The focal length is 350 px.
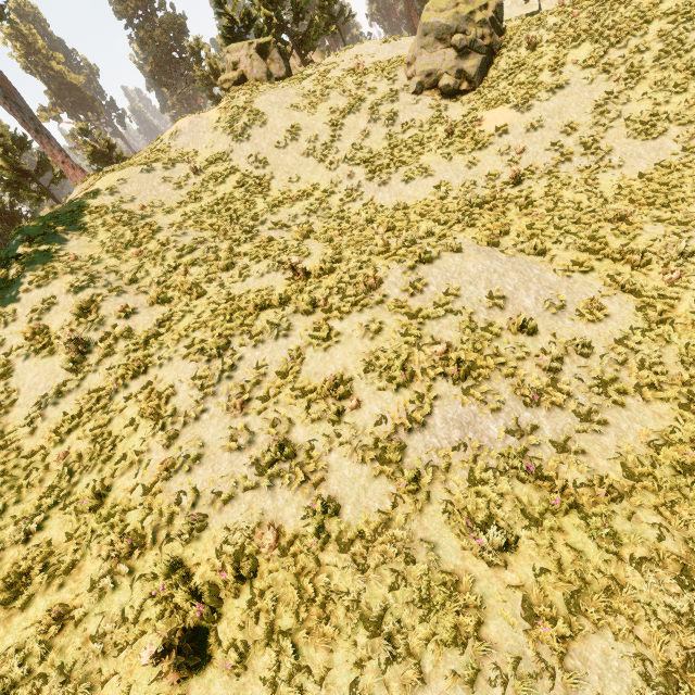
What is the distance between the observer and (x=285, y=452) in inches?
270

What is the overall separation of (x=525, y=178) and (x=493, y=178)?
118 centimetres

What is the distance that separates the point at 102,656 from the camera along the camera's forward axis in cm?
511

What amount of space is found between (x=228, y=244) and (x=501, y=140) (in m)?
12.3

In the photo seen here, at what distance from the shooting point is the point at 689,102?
13.3 m

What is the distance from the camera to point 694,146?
41.3 feet

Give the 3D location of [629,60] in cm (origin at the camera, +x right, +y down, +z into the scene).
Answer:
(1182, -1205, 1458)

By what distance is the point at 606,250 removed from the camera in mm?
10188

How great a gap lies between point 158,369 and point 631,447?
10870mm

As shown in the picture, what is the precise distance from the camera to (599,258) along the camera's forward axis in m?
10.2

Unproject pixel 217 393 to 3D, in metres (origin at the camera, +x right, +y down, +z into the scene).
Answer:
(-3.17, 1.13, 8.48)

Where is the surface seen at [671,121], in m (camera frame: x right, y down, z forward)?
(12.40, -8.66, 13.30)

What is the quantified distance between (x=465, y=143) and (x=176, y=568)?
58.6 ft

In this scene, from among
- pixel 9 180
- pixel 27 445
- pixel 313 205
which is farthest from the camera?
pixel 9 180

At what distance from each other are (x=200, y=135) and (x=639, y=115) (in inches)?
782

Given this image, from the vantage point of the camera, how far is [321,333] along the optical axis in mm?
8883

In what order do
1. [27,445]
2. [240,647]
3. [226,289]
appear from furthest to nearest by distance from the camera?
1. [226,289]
2. [27,445]
3. [240,647]

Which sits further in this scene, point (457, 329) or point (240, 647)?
point (457, 329)

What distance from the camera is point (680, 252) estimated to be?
9.76 metres

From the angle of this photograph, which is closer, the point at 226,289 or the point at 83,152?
the point at 226,289

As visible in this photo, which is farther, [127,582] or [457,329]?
[457,329]

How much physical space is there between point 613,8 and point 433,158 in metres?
10.6

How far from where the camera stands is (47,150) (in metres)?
19.8
